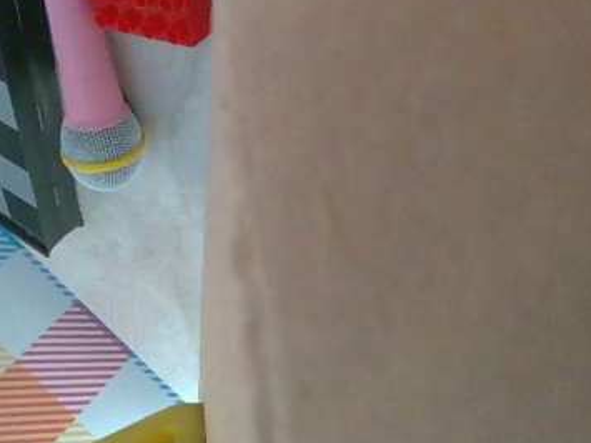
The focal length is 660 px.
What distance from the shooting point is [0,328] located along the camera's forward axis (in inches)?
25.95

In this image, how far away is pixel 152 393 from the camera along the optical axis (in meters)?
0.713

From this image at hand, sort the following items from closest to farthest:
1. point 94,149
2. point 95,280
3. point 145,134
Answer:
point 94,149
point 145,134
point 95,280

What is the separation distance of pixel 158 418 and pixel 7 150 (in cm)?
39.7

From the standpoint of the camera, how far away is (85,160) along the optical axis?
0.367 m

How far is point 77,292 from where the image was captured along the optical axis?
2.097 feet

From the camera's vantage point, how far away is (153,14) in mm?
304

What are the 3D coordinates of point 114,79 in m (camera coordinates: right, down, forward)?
(-0.103, -0.081, 0.360)

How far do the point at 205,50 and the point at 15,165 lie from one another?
0.192 meters

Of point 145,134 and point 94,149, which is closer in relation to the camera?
point 94,149

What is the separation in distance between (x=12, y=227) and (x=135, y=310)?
0.137 metres

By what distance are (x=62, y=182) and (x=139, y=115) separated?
0.384 feet

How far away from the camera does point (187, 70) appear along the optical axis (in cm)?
34.8

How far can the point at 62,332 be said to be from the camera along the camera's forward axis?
27.14 inches

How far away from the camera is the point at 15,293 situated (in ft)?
2.231

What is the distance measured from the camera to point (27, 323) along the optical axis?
0.674m

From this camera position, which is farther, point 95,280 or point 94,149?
point 95,280

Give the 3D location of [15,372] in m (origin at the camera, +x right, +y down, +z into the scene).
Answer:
(-0.290, 0.157, 0.651)

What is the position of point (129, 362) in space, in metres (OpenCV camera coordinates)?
(-0.185, 0.156, 0.713)

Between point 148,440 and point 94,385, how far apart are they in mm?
656

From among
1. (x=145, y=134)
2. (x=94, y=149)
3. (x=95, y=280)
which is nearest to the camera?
(x=94, y=149)

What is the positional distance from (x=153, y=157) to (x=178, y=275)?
4.69 inches
